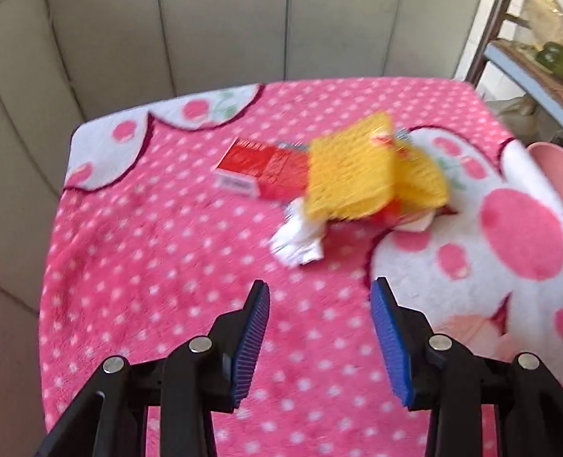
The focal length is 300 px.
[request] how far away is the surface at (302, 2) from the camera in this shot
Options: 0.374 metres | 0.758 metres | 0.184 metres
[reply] 0.758 metres
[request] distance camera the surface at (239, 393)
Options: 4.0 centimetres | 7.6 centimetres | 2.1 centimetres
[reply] 7.6 centimetres
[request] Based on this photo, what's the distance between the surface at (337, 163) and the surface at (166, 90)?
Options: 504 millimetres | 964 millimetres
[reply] 964 millimetres
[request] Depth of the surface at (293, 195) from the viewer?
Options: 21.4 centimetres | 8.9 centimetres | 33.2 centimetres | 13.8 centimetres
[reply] 21.4 centimetres
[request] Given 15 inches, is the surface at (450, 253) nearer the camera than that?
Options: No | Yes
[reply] Yes
